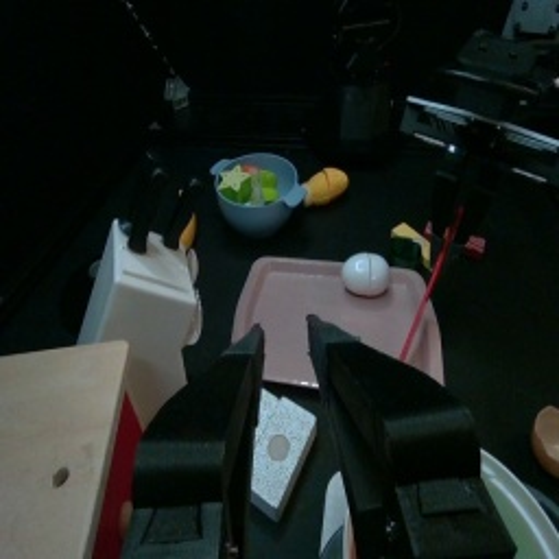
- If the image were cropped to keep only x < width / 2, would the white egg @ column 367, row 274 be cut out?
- yes
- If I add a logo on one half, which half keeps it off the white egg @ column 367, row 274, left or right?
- left
